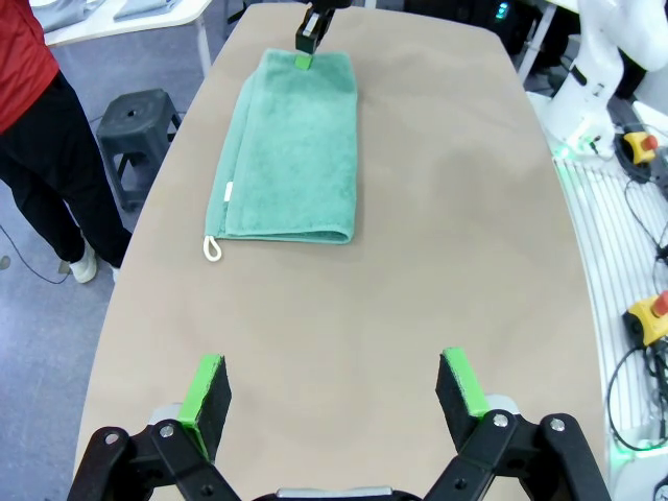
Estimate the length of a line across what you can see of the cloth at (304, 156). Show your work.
Real size ≈ 18.6 cm
Opposite edges: (221, 154), (356, 158)
Size in pixels = √((356 - 221)² + (158 - 154)²) = 135 px
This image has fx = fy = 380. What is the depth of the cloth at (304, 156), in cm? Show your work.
Distance from the camera = focal length · real size / size in pixels = 380 · 18.6 / 135 = 52.4 cm
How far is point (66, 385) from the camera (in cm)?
112.7
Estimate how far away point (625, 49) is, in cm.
49.1
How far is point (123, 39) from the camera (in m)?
2.206
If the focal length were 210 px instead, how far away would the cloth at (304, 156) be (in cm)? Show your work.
Distance from the camera = focal length · real size / size in pixels = 210 · 18.6 / 135 = 28.9 cm
